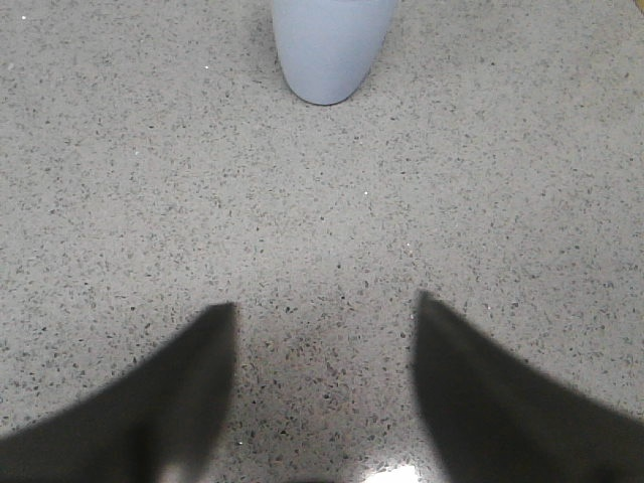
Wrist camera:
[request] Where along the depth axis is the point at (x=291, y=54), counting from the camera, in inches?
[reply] Roughly 11.9 inches.
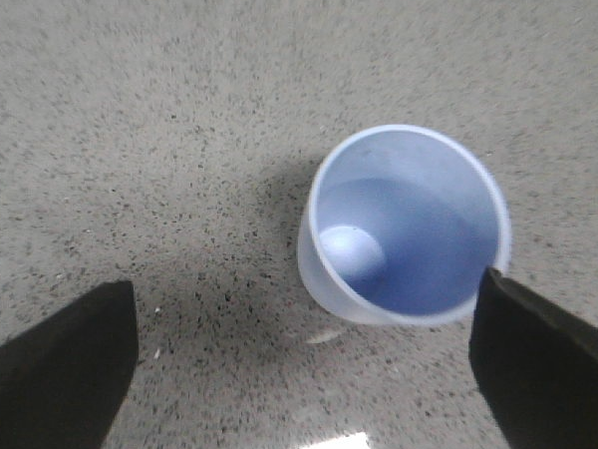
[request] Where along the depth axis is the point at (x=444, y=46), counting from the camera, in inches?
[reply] Roughly 13.4 inches.
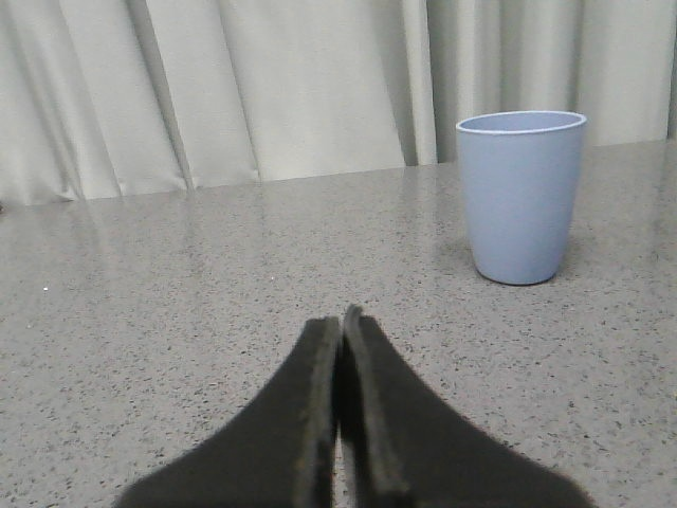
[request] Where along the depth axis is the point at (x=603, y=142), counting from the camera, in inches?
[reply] Roughly 28.4 inches.
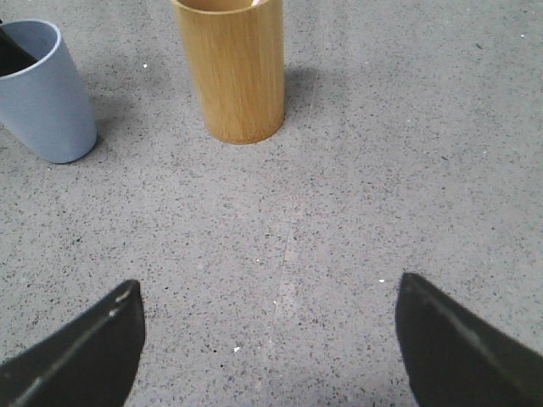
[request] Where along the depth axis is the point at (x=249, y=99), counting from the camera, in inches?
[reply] Roughly 13.6 inches.
